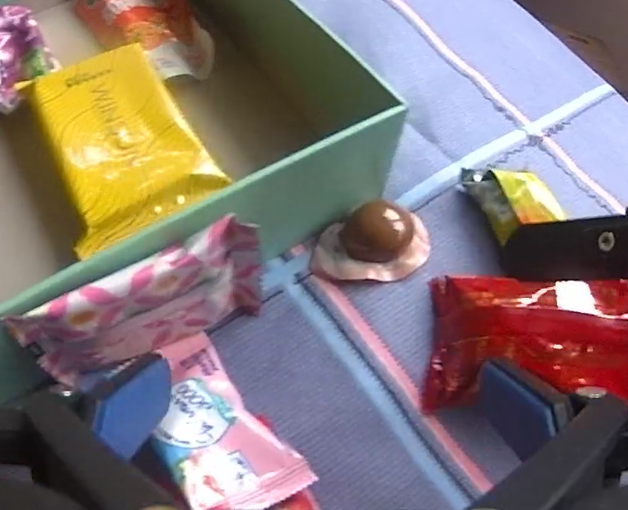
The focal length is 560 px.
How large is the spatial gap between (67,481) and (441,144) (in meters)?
0.23

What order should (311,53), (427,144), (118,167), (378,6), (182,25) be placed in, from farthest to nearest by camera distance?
(378,6) > (182,25) > (427,144) > (311,53) > (118,167)

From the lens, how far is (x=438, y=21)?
12.66 inches

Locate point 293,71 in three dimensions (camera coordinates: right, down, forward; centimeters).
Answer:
(-1.0, -8.7, 25.2)

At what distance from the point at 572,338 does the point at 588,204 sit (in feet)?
0.34

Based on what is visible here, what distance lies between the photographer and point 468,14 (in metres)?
0.33

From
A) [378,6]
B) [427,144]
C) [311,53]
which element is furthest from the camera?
[378,6]

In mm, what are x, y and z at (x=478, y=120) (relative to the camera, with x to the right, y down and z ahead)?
(87, -70, 277)

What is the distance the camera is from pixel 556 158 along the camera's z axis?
0.27 metres

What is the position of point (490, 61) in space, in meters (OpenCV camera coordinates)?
(0.108, -0.118, 0.313)

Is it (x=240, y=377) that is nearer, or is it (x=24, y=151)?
(x=240, y=377)

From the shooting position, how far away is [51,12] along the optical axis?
0.30 metres

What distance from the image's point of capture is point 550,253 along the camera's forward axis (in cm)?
13.5

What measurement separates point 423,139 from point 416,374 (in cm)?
12.0

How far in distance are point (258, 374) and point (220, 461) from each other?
1.75 inches

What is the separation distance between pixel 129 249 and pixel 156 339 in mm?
43

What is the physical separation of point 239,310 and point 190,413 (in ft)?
0.17

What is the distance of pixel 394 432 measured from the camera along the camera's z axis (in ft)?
0.63

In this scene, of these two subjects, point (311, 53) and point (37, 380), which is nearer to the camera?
point (37, 380)

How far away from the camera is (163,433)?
16.4 centimetres

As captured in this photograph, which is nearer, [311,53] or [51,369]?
[51,369]

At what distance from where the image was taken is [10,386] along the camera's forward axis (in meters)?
0.17

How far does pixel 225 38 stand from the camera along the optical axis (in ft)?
0.96
